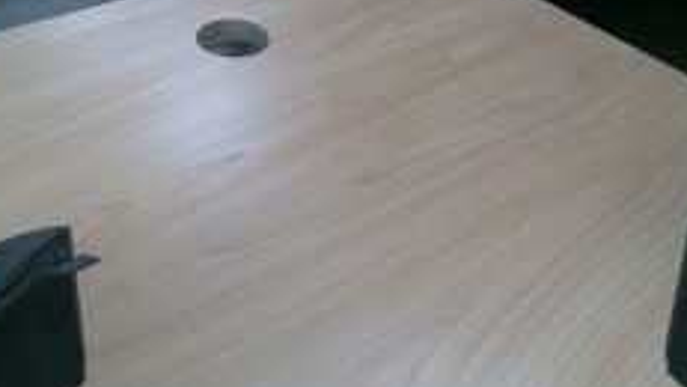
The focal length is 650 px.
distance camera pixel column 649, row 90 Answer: 457 mm or so.
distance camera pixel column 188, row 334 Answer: 268 mm or so.
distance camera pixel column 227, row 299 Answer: 284 mm or so.
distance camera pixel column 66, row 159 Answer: 336 mm or so.
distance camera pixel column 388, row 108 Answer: 404 mm or so.
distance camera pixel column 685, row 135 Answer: 422 mm or so.
